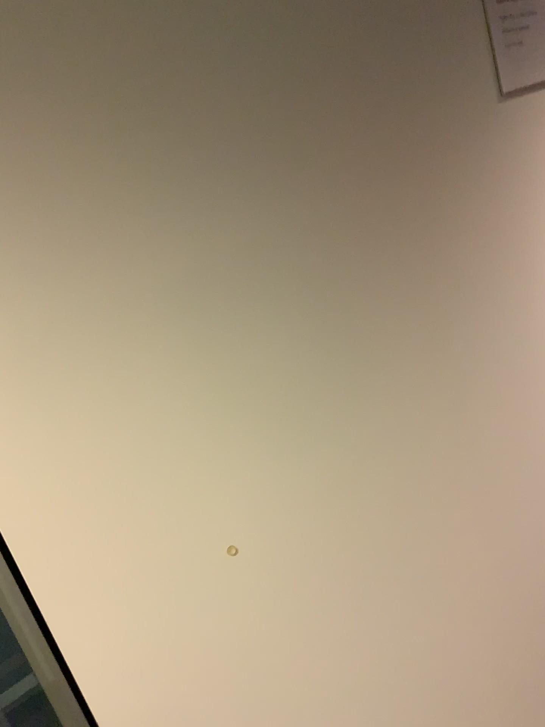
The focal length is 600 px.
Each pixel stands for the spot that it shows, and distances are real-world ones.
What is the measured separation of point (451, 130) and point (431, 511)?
0.63 meters

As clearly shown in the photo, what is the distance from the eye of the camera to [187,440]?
0.74 m

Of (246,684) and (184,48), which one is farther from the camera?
(246,684)

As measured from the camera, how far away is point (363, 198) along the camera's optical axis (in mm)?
888

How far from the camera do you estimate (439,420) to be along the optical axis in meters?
1.01

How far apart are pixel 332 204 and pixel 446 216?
0.81 ft

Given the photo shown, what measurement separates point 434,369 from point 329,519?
1.01ft

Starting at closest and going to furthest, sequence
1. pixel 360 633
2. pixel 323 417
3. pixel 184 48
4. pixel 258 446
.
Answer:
pixel 184 48 < pixel 258 446 < pixel 323 417 < pixel 360 633

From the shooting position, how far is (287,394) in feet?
2.70

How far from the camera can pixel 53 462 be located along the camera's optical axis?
2.12 ft

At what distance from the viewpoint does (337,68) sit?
2.78 feet

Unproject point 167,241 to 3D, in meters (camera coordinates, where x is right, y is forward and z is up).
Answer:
(-0.12, 0.71, 0.13)

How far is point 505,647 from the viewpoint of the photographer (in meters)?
1.16

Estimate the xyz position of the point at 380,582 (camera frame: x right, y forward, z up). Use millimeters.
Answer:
(171, 944, -354)

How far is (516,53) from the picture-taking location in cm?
108

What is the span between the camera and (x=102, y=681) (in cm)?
69

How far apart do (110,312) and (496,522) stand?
83 centimetres

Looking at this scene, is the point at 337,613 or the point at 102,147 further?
the point at 337,613

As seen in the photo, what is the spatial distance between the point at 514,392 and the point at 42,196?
89 centimetres

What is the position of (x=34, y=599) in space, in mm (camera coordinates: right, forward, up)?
(-253, 645, -260)

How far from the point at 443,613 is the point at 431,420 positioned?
1.12 ft

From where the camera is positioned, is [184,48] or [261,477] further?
[261,477]

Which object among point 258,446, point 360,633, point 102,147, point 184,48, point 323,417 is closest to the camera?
point 102,147
